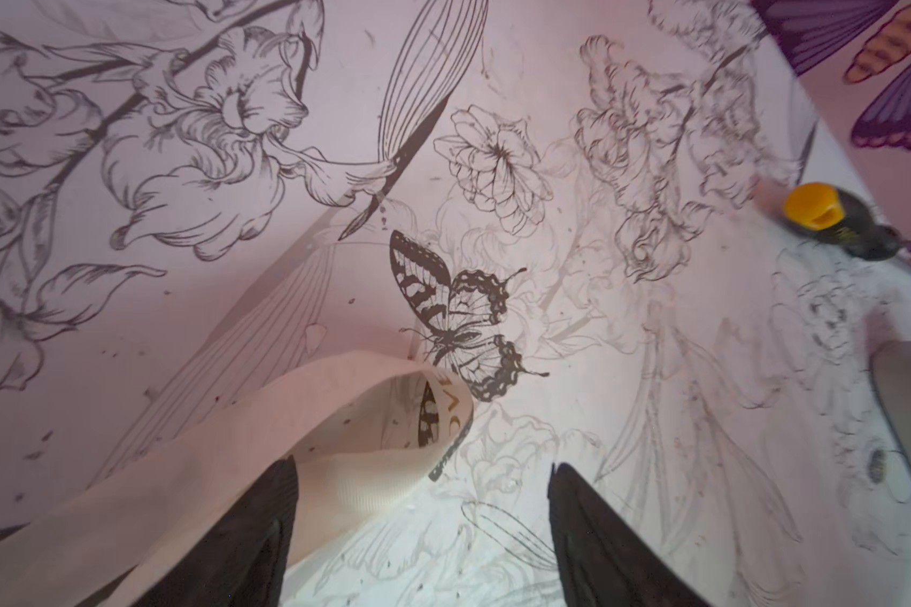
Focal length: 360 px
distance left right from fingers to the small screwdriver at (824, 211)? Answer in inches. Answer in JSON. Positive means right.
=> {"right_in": 9.5}
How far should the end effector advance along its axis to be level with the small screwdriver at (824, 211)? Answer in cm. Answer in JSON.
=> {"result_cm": 14.2}
